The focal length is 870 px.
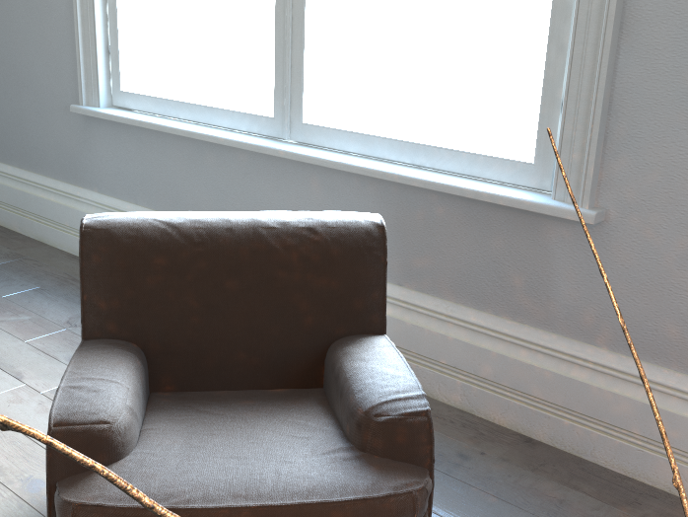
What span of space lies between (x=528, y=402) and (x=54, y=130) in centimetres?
281

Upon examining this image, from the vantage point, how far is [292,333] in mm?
2254

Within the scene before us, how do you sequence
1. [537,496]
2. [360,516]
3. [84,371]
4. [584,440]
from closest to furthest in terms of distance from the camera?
[360,516]
[84,371]
[537,496]
[584,440]

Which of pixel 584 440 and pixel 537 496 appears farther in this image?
pixel 584 440

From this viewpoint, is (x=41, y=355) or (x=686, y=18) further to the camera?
(x=41, y=355)

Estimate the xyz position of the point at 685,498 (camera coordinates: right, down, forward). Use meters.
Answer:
(0.18, 0.13, 0.47)

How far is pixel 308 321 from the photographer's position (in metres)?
2.26

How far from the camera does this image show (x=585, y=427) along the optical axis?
270cm

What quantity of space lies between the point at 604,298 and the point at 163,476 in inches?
58.3

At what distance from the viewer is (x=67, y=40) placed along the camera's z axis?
13.6 ft

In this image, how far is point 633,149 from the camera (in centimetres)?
247

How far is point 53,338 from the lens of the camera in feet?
11.2

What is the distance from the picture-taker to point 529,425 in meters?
2.83

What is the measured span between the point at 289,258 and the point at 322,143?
112cm

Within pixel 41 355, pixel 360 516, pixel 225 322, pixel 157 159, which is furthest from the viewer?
pixel 157 159

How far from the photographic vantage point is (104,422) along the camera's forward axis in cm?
174

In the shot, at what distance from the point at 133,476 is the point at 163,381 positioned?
0.54 meters

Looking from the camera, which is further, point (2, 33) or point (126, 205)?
point (2, 33)

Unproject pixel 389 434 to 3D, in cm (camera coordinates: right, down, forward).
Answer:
(9, 37, 181)

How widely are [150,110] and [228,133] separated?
58 centimetres

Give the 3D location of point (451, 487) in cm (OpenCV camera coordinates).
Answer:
(31, 66, 253)

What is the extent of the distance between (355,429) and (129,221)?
2.65ft

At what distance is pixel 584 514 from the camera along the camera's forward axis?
2438 mm
